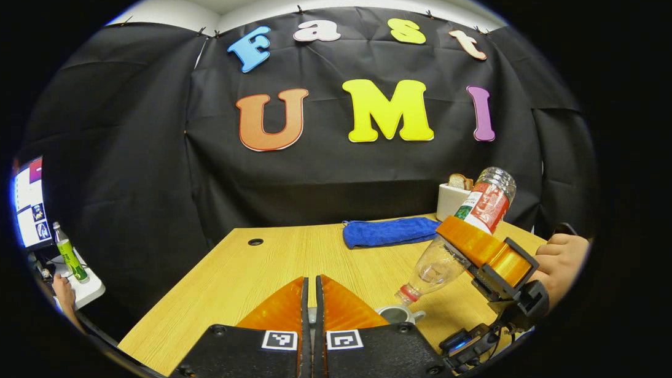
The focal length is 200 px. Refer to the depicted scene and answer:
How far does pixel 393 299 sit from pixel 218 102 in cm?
98.6

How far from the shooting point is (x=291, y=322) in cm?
7.0

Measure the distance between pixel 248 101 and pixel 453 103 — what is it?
0.878m

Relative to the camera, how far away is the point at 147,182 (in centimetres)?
45.7

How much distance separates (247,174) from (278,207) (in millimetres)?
190

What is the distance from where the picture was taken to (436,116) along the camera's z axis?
0.676 metres

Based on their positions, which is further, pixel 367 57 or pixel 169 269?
pixel 367 57

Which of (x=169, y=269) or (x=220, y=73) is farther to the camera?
(x=220, y=73)

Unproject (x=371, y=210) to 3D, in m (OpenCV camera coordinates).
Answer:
(0.138, 0.093, 0.735)

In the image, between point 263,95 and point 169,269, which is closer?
point 169,269

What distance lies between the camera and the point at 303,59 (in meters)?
0.691

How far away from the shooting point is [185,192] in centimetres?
63.1

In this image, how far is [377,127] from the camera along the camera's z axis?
69.6 cm

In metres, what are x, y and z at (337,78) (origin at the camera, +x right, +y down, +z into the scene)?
(0.020, -0.511, 0.686)

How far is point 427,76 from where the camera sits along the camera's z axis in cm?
66.0

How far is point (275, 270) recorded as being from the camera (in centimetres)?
41.3

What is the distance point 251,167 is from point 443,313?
0.772 metres
